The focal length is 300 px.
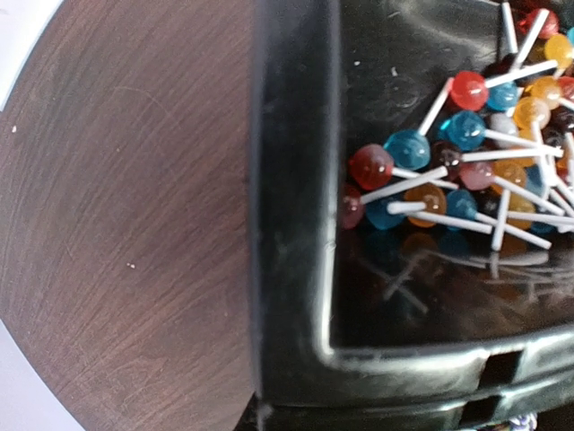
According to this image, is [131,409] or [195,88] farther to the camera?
[131,409]

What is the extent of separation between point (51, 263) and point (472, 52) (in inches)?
11.08

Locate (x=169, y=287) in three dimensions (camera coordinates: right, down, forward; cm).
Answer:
(-6.8, 3.4, 15.2)

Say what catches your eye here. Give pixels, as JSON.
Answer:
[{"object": "tray wall", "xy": [291, 224]}]

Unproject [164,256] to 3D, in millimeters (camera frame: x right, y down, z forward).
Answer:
(-69, 17, 149)

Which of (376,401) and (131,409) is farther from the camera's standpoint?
(131,409)

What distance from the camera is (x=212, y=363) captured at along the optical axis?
15.8 centimetres

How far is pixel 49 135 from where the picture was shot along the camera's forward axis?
15.2cm

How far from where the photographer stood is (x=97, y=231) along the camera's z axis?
15.6 centimetres

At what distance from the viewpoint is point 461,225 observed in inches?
4.02

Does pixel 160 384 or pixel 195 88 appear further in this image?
pixel 160 384

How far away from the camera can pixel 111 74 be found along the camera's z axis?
13.6cm

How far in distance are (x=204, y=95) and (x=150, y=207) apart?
0.064 metres

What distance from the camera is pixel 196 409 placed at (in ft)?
0.557

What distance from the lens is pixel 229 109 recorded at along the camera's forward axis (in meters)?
0.128

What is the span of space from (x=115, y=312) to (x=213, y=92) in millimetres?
146

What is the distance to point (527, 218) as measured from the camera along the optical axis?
9.7cm

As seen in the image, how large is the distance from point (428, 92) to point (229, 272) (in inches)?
4.72
